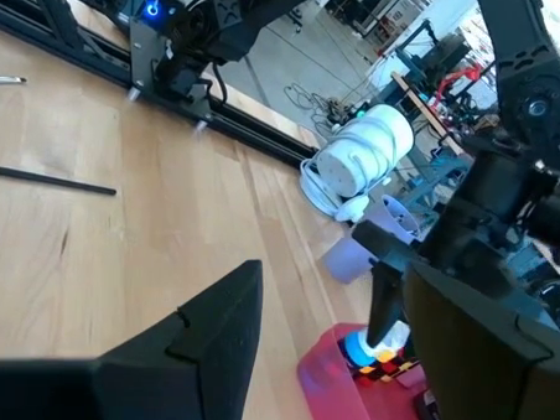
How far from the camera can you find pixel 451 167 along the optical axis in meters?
3.48

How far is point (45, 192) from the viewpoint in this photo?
1.204ft

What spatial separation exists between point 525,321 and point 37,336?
0.31 metres

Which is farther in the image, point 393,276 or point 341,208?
point 341,208

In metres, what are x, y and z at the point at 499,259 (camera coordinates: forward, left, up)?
(0.319, -0.180, -0.040)

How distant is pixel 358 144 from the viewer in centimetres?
65.4

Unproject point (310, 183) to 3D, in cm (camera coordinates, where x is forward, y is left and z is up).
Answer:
(72.2, -5.5, 4.7)

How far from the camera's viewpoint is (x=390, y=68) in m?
4.28

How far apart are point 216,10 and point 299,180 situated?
0.32m

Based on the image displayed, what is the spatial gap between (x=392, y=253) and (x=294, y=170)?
1.510 feet

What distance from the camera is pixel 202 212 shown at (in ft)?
1.62

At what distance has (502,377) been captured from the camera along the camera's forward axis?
62 mm

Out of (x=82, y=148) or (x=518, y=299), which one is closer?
(x=518, y=299)

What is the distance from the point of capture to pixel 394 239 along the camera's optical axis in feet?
1.02

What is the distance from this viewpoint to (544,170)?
1.042 feet

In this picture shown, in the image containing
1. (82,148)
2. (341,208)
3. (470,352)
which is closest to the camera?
(470,352)

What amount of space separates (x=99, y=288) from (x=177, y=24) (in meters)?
0.38

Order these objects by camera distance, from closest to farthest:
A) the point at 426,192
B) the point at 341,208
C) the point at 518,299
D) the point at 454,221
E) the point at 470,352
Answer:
the point at 470,352 < the point at 518,299 < the point at 454,221 < the point at 341,208 < the point at 426,192

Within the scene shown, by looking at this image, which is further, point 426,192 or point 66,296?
point 426,192

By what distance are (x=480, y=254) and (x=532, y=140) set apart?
101 millimetres

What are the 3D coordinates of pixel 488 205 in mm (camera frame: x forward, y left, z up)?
(331, -177, 4)

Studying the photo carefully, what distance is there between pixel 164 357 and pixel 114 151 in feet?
1.46

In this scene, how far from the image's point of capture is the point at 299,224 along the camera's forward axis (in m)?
0.63
